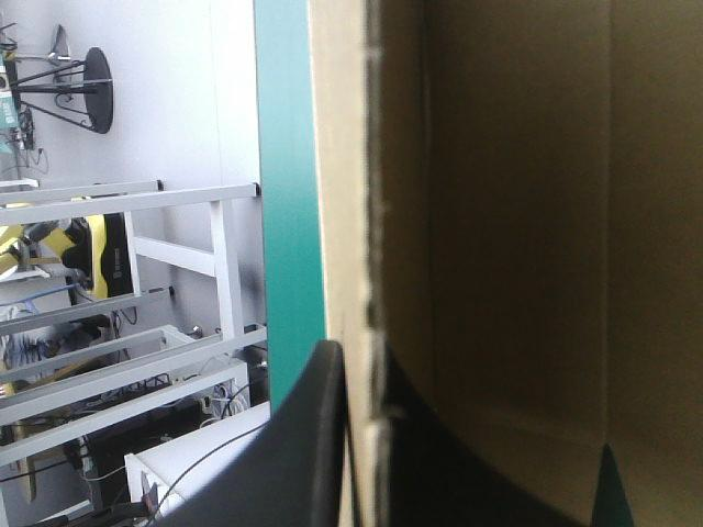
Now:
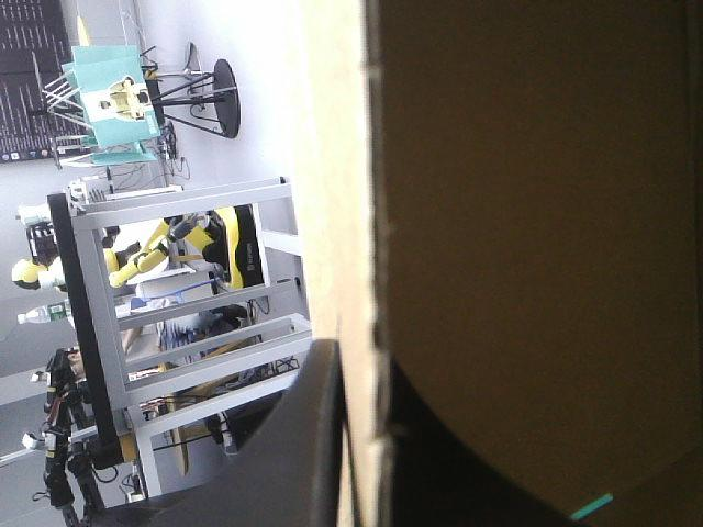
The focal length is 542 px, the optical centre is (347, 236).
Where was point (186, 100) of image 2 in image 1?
[51, 88]
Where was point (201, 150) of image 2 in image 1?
[64, 144]
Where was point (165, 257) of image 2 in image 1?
[16, 261]
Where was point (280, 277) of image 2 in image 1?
[152, 286]
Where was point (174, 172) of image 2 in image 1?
[29, 164]
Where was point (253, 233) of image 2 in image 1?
[123, 238]
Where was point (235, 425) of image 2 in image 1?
[95, 449]
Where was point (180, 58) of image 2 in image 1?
[45, 40]
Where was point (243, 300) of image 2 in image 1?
[107, 310]
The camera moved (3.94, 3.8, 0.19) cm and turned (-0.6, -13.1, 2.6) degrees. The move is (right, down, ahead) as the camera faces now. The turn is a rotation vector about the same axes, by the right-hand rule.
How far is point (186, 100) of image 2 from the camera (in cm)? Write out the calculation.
In image 1: (51, 88)
Lens distortion: small
Corrected for the turn = (51, 88) rotated by (0.6, 13.1, -2.6) degrees = (190, 105)
Parallax in y = 105 - 100 = 5 px, too small to triangulate
Depth by eye: about 380.5 cm
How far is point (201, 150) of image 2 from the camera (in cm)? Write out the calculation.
In image 1: (64, 144)
Lens distortion: small
Corrected for the turn = (64, 144) rotated by (0.6, 13.1, -2.6) degrees = (203, 155)
Parallax in y = 155 - 150 = 5 px, too small to triangulate
Depth by eye: about 429.7 cm
